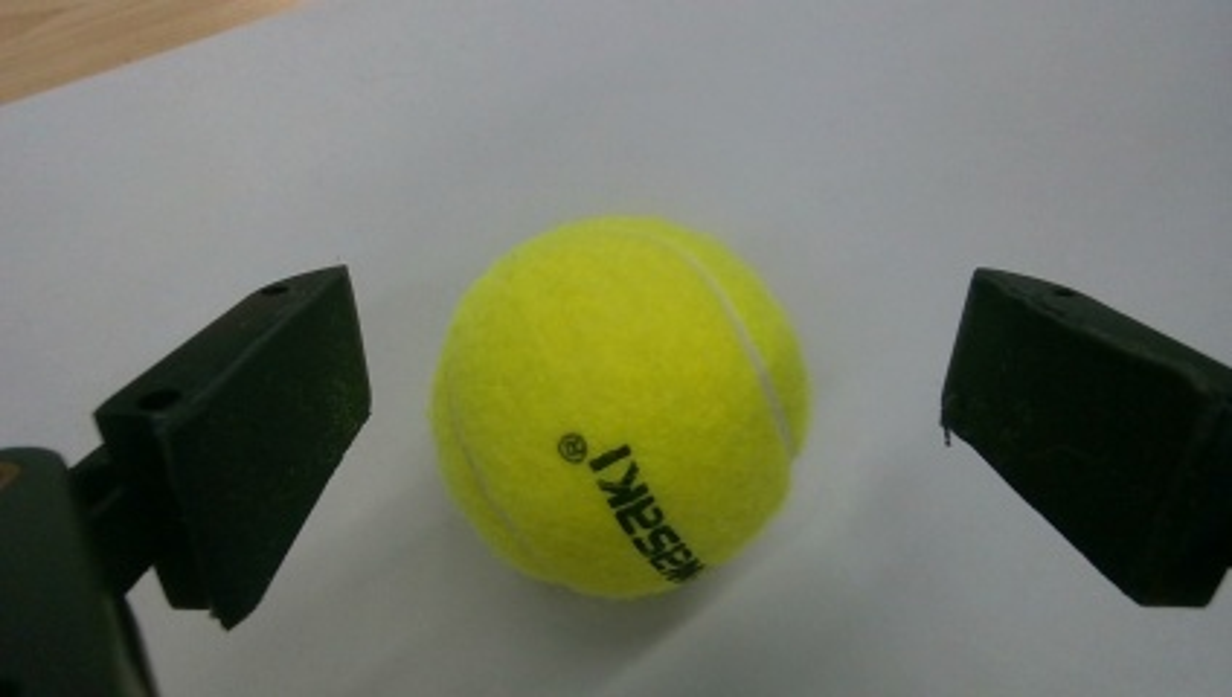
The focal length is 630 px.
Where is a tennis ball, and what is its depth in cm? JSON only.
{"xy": [623, 384], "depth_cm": 8.5}
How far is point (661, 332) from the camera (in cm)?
8.8
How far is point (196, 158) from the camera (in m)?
0.167
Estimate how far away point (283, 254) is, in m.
0.157
